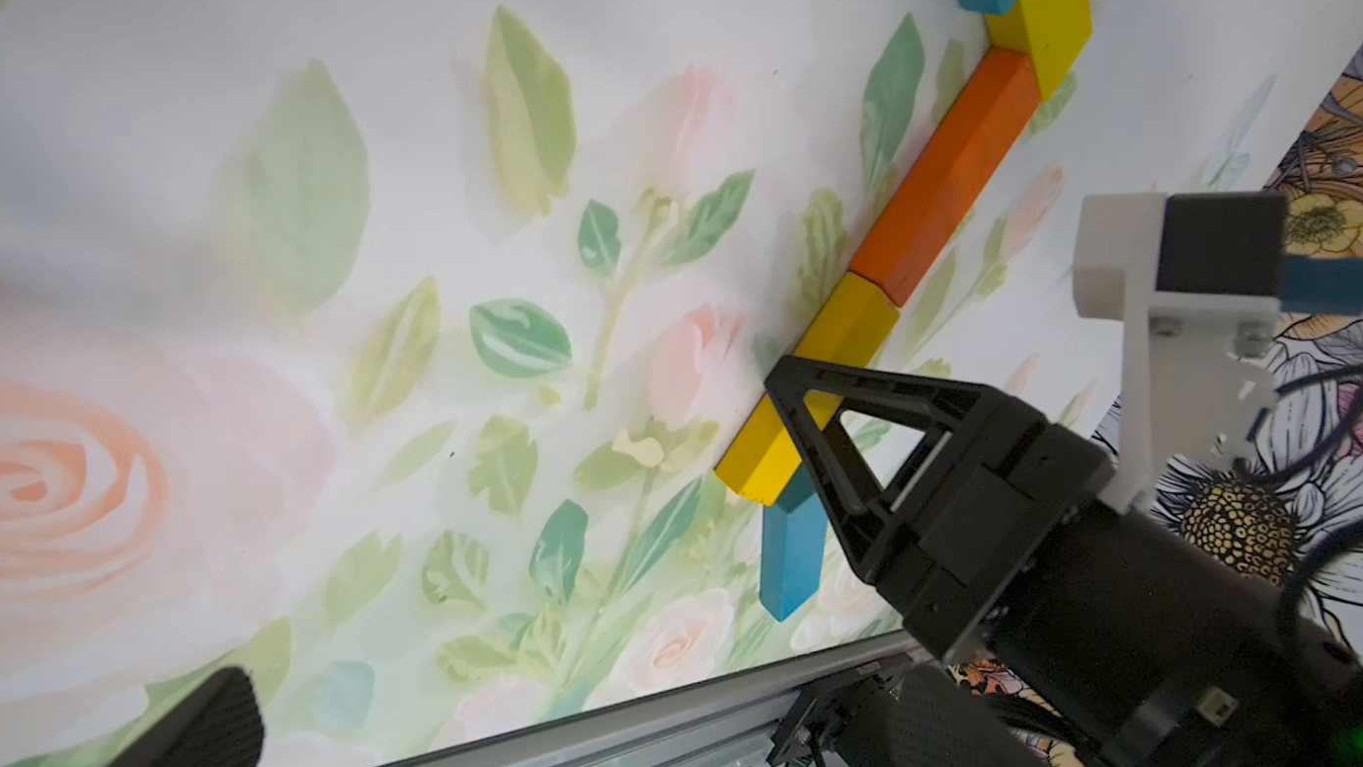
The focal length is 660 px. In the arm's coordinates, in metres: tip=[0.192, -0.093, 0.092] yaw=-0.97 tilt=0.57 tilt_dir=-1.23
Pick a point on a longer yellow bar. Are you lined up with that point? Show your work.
Longer yellow bar: at (768, 456)
Where the gripper would land: (392, 374)
Error right in the picture ≈ 0.124 m
Error up in the picture ≈ -0.080 m
Picture right, in the arm's axes = (cos(yaw), sin(yaw)) = (cos(-0.97), sin(-0.97)) = (0.565, -0.825)
Picture up, in the arm's axes = (-sin(yaw), cos(yaw)) = (0.825, 0.565)
Move = error right · picture right + error up · picture up = 0.124 · (0.565, -0.825) + (-0.080) · (0.825, 0.565) = (0.004, -0.147) m
Goal = tip + move = (0.192, -0.093) + (0.004, -0.147) = (0.196, -0.240) m
Distance to move = √(0.004² + (-0.147)²) = 0.147 m
Lined up (within 0.02 m)? 0.147 ≥ 0.02, so no
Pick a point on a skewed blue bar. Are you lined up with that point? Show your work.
Skewed blue bar: at (789, 552)
Where the gripper would land: (392, 374)
Error right in the picture ≈ 0.153 m
Error up in the picture ≈ -0.151 m
Picture right, in the arm's axes = (cos(yaw), sin(yaw)) = (cos(-0.97), sin(-0.97)) = (0.565, -0.825)
Picture up, in the arm's axes = (-sin(yaw), cos(yaw)) = (0.825, 0.565)
Move = error right · picture right + error up · picture up = 0.153 · (0.565, -0.825) + (-0.151) · (0.825, 0.565) = (-0.038, -0.212) m
Goal = tip + move = (0.192, -0.093) + (-0.038, -0.212) = (0.154, -0.305) m
Distance to move = √((-0.038)² + (-0.212)²) = 0.215 m
Lined up (within 0.02 m)? 0.215 ≥ 0.02, so no
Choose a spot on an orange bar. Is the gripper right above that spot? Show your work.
Orange bar: at (946, 177)
Where the gripper would land: (392, 374)
Error right in the picture ≈ 0.196 m
Error up in the picture ≈ 0.005 m
Picture right, in the arm's axes = (cos(yaw), sin(yaw)) = (cos(-0.97), sin(-0.97)) = (0.565, -0.825)
Picture up, in the arm's axes = (-sin(yaw), cos(yaw)) = (0.825, 0.565)
Move = error right · picture right + error up · picture up = 0.196 · (0.565, -0.825) + 0.005 · (0.825, 0.565) = (0.115, -0.159) m
Goal = tip + move = (0.192, -0.093) + (0.115, -0.159) = (0.307, -0.252) m
Distance to move = √(0.115² + (-0.159)²) = 0.196 m
Lined up (within 0.02 m)? 0.196 ≥ 0.02, so no
